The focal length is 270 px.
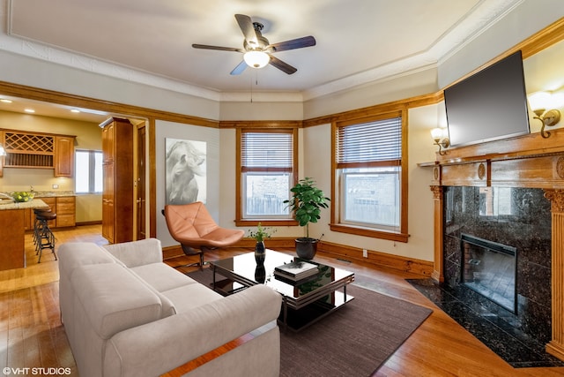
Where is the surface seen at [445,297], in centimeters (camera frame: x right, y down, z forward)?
(180, 120, 302)

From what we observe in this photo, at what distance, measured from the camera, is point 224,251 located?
492cm

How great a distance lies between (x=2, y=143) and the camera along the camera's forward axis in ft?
20.7

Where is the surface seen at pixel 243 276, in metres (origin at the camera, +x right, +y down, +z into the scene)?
(-0.37, 0.85, 2.62)

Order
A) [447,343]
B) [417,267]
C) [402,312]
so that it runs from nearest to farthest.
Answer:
[447,343], [402,312], [417,267]

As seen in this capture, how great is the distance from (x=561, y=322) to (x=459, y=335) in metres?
0.67

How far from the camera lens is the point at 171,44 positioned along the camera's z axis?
3352 millimetres

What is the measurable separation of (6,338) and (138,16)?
309 centimetres

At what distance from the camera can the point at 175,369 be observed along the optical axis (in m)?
1.20

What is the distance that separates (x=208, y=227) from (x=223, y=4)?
304 cm

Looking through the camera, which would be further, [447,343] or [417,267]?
[417,267]

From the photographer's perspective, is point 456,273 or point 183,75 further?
point 183,75

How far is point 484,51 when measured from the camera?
285cm

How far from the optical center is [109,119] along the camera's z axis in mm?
5254

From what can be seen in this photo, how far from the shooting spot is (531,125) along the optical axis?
2.31 m

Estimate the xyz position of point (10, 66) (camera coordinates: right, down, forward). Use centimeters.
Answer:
(-326, -146, 328)

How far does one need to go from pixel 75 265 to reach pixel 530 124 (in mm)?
3617

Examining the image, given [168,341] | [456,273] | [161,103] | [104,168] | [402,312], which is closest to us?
[168,341]

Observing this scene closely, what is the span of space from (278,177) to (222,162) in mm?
1105

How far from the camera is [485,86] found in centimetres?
259

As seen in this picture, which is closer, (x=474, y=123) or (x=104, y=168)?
(x=474, y=123)

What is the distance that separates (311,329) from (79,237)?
5.98 m

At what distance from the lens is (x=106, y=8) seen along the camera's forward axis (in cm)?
265
